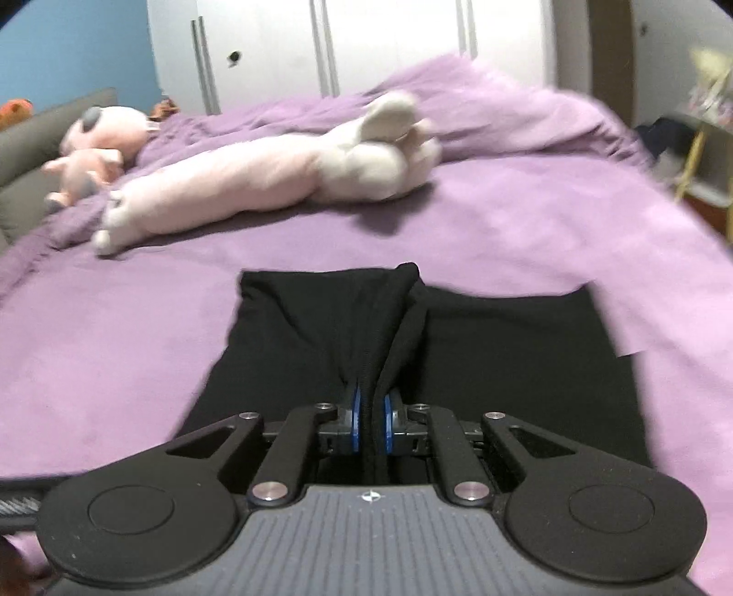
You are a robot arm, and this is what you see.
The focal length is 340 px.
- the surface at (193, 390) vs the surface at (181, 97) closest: surface at (193, 390)
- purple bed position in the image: (115, 349)
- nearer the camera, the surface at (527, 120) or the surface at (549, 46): surface at (527, 120)
